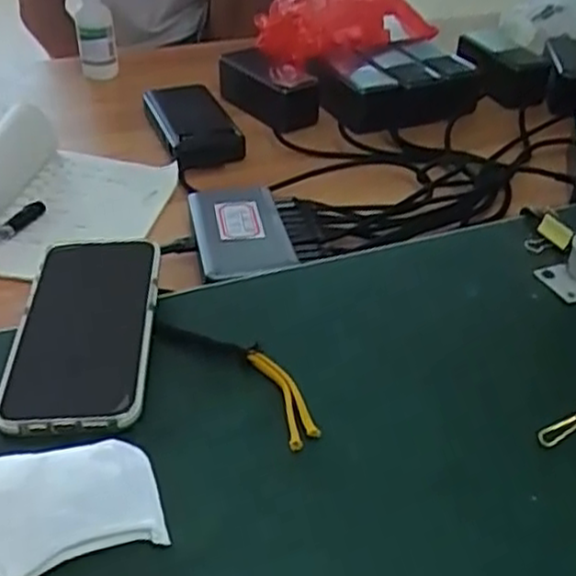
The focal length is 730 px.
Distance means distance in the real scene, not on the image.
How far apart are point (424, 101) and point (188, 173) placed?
280mm

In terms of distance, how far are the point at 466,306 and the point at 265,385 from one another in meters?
0.16

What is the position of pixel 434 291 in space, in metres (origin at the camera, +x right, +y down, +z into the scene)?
(0.103, 0.003, 0.513)

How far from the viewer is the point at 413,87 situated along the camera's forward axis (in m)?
0.80

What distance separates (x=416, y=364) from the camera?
18.06 inches

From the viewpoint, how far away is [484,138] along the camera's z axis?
77.3 cm

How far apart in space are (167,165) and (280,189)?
12.0 centimetres

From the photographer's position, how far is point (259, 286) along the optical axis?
1.710 ft

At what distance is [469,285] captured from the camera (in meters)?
0.52

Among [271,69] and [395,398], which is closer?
[395,398]

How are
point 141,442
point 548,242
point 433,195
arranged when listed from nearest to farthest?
1. point 141,442
2. point 548,242
3. point 433,195

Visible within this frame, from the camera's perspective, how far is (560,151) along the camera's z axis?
0.76m

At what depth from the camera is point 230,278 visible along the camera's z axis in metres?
0.53

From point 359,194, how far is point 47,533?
17.22 inches

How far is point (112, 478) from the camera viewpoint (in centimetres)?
36.5

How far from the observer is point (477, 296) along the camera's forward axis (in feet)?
1.68

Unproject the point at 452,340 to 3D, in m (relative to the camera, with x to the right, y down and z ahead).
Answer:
(0.108, 0.034, 0.482)

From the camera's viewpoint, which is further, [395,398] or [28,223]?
[28,223]

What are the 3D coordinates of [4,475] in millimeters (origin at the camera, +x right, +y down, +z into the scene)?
(-141, 93, 366)

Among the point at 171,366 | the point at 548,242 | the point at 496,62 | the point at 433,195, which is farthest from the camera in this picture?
the point at 496,62

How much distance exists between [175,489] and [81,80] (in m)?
0.69

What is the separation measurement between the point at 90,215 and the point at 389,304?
11.68 inches

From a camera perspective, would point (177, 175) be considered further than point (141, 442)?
Yes
